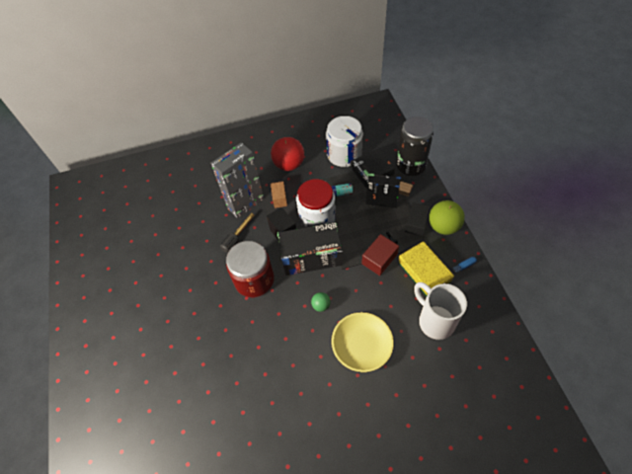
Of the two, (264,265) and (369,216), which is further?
(369,216)

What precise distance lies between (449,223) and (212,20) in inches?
28.57

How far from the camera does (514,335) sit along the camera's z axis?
94.2 cm

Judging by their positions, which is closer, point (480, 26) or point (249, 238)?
point (249, 238)

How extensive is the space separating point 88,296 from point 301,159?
583 millimetres

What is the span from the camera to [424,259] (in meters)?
1.010

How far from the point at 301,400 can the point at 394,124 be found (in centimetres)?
75.4

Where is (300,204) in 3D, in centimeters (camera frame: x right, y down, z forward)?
(-3.4, -7.0, 102.8)

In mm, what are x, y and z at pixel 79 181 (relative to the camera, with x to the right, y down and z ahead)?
(-614, -145, 1219)

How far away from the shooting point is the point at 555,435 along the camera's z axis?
842mm

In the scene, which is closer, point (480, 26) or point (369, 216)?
point (369, 216)

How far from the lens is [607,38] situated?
7.730ft

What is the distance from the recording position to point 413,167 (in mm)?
1134

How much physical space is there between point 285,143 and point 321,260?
321 mm

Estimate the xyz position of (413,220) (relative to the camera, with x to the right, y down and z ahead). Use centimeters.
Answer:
(21.9, -3.7, 105.6)

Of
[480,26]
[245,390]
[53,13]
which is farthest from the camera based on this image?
[480,26]

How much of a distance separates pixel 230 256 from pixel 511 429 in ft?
2.035

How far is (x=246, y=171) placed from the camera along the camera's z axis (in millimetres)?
1039

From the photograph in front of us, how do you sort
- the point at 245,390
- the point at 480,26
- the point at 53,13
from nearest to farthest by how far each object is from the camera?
the point at 245,390, the point at 53,13, the point at 480,26

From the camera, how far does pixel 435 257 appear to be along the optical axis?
39.80 inches

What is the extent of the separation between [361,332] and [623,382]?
1.056m

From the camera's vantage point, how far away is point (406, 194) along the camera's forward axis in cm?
112.9

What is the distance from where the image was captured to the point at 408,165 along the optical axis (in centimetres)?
113.3
